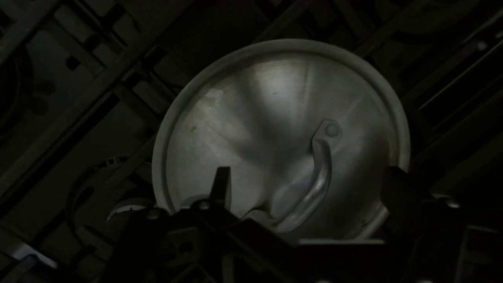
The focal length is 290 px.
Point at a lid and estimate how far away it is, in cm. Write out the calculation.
Location: (287, 114)
Opposite edges: (167, 111), (408, 162)
Span in the image = √((408 − 167)² + (162 − 111)²) = 246 px
Real span ≈ 17.7 cm
Distance from the camera = focal length × real span / span in the image = 290 × 17.7 / 246 = 20.9 cm
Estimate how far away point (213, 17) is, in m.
0.21
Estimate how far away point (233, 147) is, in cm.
21.2
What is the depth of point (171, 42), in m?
0.21
